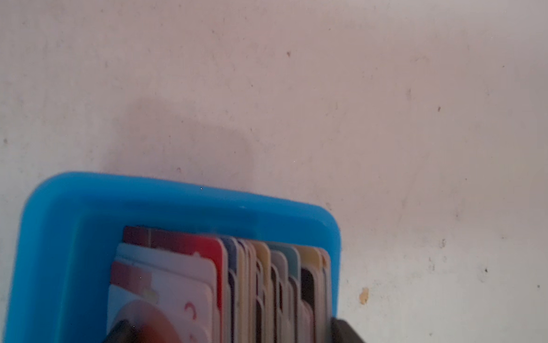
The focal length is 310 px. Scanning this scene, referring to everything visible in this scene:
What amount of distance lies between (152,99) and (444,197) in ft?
0.578

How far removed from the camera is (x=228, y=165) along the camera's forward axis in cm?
13.7

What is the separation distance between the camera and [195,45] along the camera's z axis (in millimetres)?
133

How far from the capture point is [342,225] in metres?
0.167

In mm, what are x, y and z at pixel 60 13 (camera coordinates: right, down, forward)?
(-81, -56, 106)

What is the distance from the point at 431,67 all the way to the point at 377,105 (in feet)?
0.175

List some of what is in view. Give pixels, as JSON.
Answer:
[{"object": "credit cards", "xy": [234, 283]}, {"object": "small blue tray", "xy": [49, 269]}]

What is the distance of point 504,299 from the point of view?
227 millimetres

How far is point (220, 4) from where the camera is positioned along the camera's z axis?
0.461ft

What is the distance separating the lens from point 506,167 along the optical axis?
23.9cm

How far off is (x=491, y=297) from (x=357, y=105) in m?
0.144

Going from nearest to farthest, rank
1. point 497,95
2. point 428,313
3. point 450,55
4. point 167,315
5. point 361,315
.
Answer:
point 167,315 < point 361,315 < point 428,313 < point 450,55 < point 497,95

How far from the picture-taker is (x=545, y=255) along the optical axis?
0.829 ft

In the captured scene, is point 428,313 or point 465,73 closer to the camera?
point 428,313

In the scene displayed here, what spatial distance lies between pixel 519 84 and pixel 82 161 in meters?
0.292

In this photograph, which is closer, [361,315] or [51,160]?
[51,160]

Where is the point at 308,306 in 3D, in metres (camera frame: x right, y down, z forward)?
(0.008, 0.034, 0.087)

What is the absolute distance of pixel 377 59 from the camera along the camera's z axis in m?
0.187
